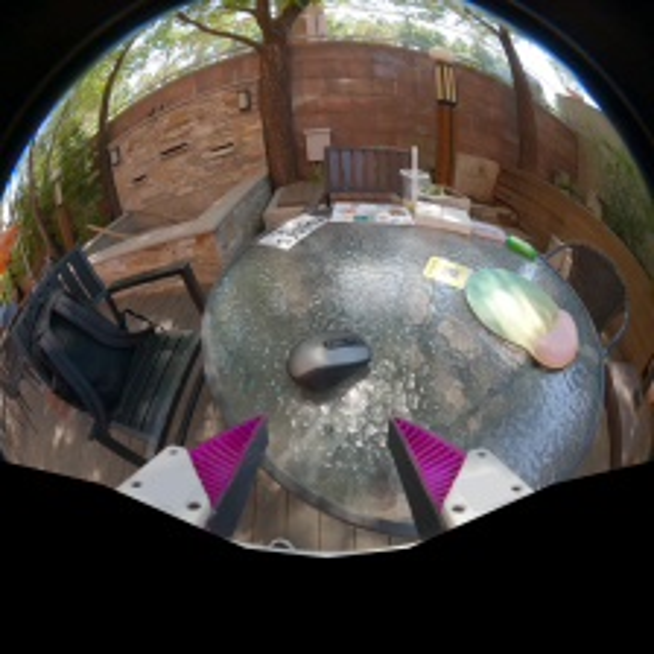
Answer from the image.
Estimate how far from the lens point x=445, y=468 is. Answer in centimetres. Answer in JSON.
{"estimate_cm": 8.9}
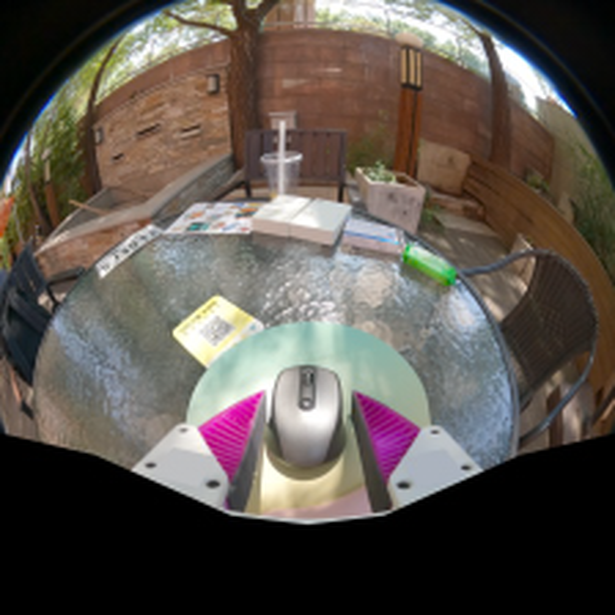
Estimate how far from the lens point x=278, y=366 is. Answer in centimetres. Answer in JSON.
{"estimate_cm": 23.2}
